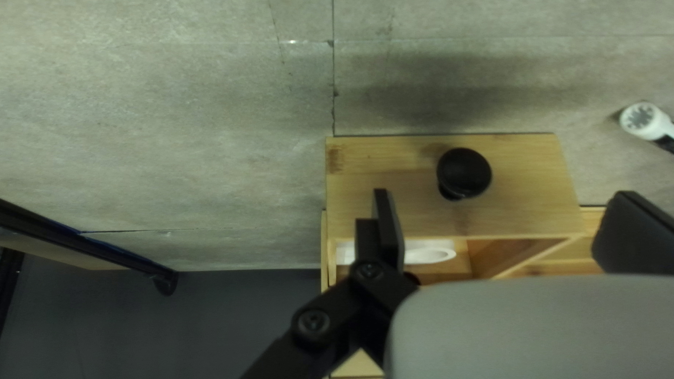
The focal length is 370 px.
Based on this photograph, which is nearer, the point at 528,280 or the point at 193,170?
the point at 528,280

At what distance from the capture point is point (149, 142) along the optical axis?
251 millimetres

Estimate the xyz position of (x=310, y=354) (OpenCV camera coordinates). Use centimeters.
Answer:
(-0.6, 4.0, 9.1)

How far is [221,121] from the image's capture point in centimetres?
22.9

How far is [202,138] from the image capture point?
247 millimetres

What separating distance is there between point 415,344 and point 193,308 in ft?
2.505

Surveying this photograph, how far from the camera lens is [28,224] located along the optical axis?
0.381 metres

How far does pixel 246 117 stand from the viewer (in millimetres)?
225

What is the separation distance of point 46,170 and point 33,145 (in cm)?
4.5

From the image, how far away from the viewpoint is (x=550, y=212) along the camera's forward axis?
0.223m

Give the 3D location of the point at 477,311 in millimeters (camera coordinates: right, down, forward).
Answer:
(27, 24, 74)

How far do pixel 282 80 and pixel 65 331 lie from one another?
80.7 cm

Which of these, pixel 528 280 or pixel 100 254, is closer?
pixel 528 280

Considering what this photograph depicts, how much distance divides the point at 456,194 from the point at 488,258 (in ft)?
0.562

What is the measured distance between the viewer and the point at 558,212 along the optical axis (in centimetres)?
22.3

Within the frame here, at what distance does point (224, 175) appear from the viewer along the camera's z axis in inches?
12.10

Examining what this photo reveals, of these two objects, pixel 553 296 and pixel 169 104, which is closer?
pixel 553 296

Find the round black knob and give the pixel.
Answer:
[464,172]
